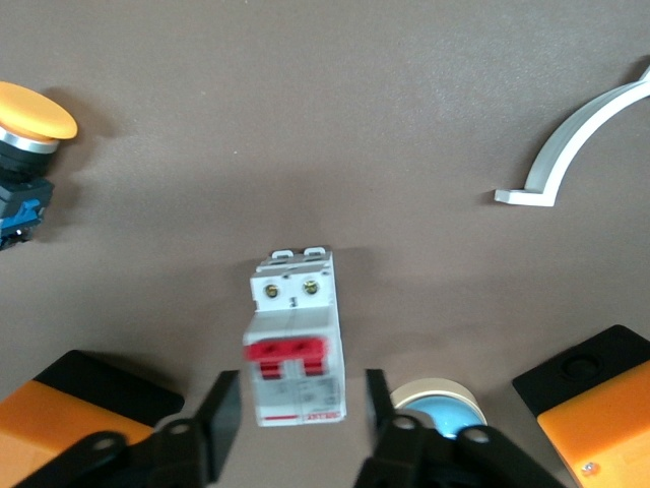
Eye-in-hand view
Quick one: depth of the point at <205, 349>?
23.2 centimeters
depth of the point at <478, 106>
19.4 centimeters
What distance is the breaker at <295, 341> from the camera at?
15.9 centimeters
Work out how far the point at <152, 231> is from the breaker at <295, 341>.
11.0 centimeters
Who is nearer to the camera, the point at <152, 231> or the point at <377, 446>?
the point at <377, 446>
Give me the depth of the point at <585, 420>.
18.6 centimeters
Measure how far the point at <377, 446> and the point at <379, 211> are from each other.
12.9 centimeters
